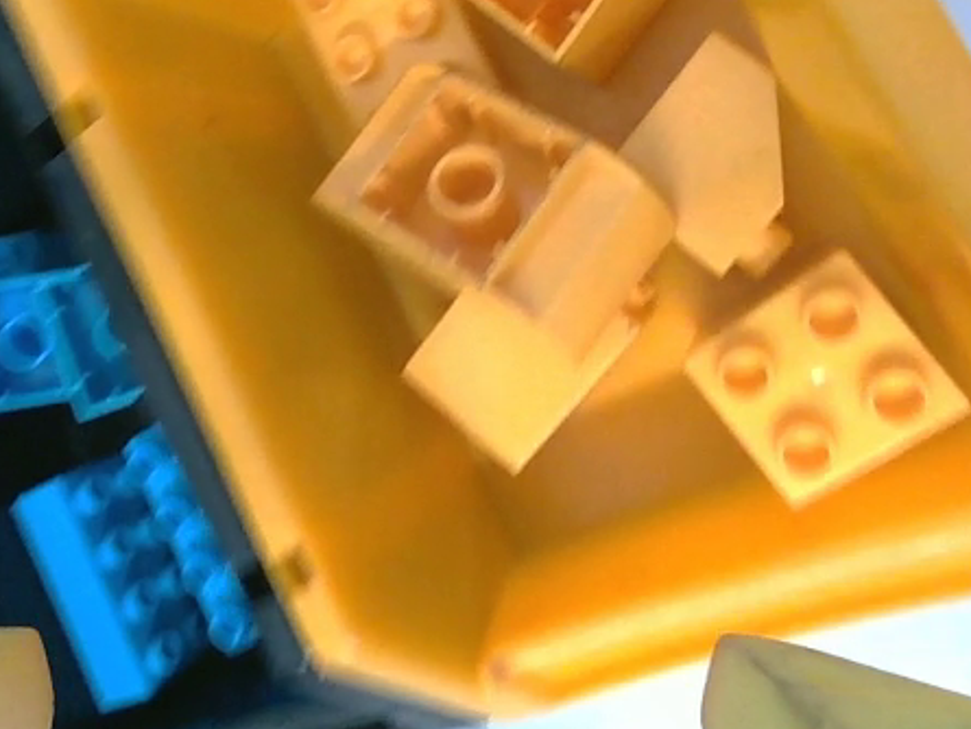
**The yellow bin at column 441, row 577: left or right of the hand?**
Confirmed: right.

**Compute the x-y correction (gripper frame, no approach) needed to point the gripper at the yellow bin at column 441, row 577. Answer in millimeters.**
You'd move 13 mm right and 43 mm down.

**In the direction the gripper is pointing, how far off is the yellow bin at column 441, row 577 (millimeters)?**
Roughly 67 mm ahead of the tips.

